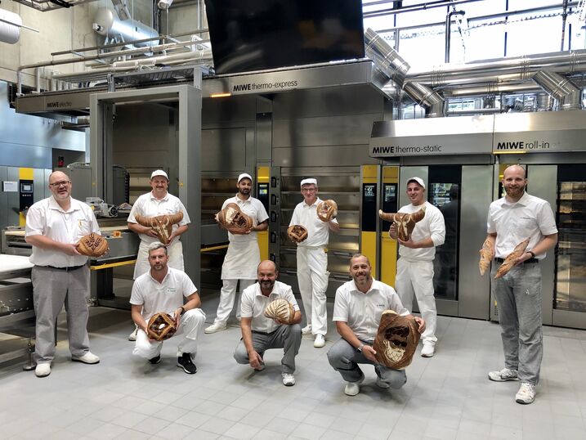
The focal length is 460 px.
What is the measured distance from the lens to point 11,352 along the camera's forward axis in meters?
3.74

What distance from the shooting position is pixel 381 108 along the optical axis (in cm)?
639

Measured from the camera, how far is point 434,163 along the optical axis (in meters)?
5.79

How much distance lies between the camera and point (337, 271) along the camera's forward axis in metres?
6.86

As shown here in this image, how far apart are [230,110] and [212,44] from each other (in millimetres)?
1547

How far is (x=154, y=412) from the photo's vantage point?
306 cm

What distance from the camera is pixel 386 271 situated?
6.14m

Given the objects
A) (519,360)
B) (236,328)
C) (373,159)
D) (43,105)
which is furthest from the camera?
(43,105)

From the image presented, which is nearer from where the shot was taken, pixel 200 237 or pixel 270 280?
pixel 270 280

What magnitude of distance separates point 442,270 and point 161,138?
5.12 m

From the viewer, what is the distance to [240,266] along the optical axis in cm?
524

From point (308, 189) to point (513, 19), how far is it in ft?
17.7

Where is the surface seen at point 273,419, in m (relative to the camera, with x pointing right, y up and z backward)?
(-0.13, -1.30, -2.99)

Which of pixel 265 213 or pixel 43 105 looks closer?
pixel 265 213

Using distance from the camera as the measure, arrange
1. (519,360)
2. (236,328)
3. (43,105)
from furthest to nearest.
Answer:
(43,105) → (236,328) → (519,360)

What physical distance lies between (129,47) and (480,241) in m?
7.55

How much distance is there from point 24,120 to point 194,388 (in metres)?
7.10

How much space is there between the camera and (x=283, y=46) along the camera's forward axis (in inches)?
211

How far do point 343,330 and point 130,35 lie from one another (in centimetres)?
780

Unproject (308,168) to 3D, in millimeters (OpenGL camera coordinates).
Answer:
(235, 784, -6926)

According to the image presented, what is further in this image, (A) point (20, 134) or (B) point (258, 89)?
(A) point (20, 134)

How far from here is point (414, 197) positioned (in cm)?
455

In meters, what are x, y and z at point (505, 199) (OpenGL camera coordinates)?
(1.65, 0.16, -3.55)
